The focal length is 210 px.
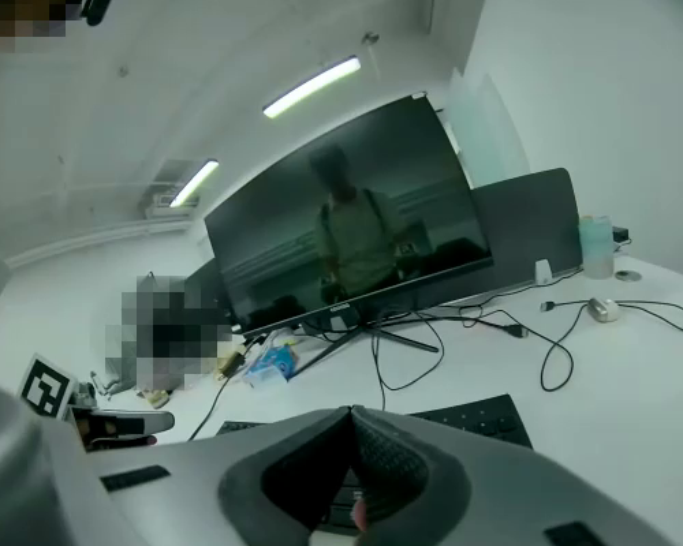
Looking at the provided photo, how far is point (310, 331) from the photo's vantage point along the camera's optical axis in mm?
601

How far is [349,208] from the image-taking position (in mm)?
392

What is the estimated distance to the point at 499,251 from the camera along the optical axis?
391 millimetres

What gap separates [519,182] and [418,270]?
311 millimetres

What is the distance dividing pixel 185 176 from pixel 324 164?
4579mm

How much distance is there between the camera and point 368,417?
0.268 ft

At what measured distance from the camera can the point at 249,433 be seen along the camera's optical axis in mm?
63

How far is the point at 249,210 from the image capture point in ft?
1.54

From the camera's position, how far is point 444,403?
206 millimetres

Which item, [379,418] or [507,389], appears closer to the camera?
[379,418]

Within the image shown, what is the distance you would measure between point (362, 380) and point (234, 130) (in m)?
4.15

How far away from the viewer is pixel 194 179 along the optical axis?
2.60m

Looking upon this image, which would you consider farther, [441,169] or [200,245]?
[200,245]

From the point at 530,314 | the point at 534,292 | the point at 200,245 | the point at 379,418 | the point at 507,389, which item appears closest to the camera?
the point at 379,418

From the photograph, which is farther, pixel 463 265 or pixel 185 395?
pixel 185 395

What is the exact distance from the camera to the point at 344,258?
40.4cm

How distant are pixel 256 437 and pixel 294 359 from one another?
0.47 metres

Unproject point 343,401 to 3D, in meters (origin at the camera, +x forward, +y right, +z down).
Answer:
(0.285, 0.002, 0.202)

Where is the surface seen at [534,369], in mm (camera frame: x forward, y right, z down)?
(182, 249, 114)

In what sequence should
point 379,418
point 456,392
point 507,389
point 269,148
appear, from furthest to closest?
point 269,148, point 456,392, point 507,389, point 379,418

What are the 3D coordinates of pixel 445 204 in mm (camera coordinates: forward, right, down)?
(335, 180, -126)

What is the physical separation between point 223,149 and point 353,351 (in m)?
4.13

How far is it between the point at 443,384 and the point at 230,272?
1.742 feet
